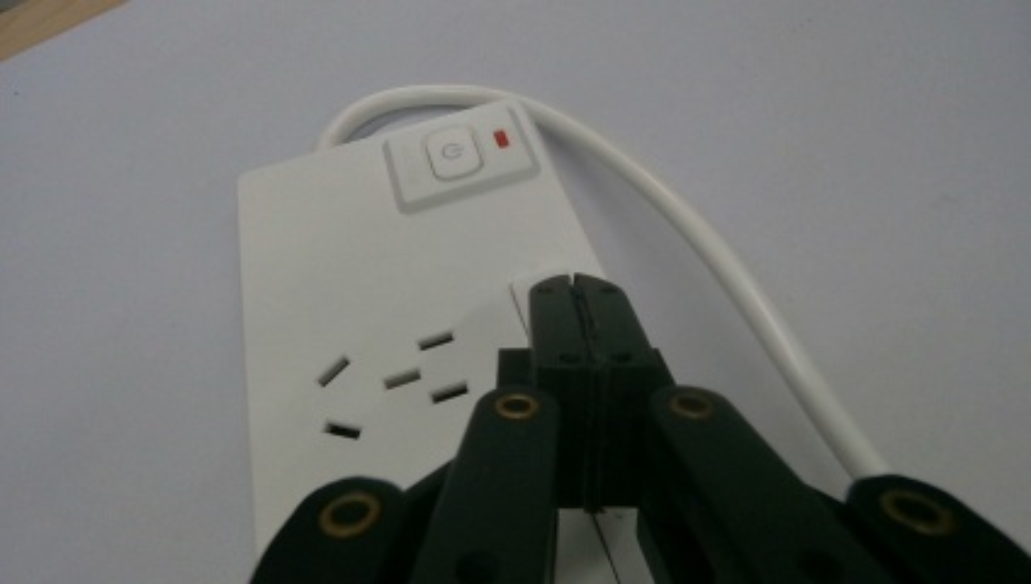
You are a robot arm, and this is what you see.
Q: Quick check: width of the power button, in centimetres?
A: 1.3 centimeters
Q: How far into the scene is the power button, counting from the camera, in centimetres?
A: 14.2 centimeters
